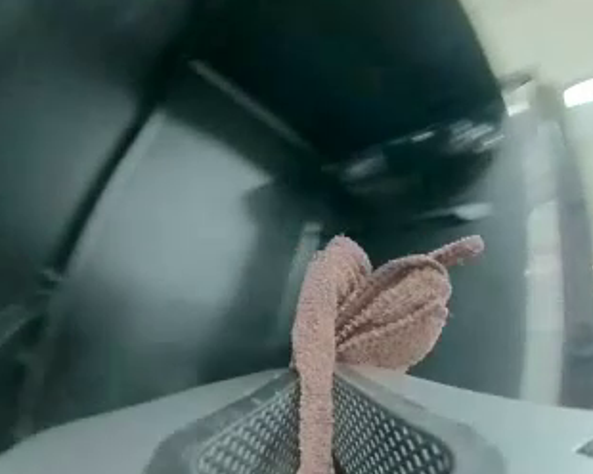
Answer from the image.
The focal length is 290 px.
(1) Compute the depth of pixel (253, 301) in camera coordinates.
A: 0.099 meters B: 0.390 meters C: 0.196 meters
Solution: B: 0.390 meters
(2) What distance is pixel (186, 215) from the camera at?
A: 0.342 meters B: 0.696 meters
Solution: A: 0.342 meters
(3) Which is closest to the camera between pixel (230, 98) and pixel (567, 239)?
A: pixel (230, 98) B: pixel (567, 239)
Solution: B: pixel (567, 239)
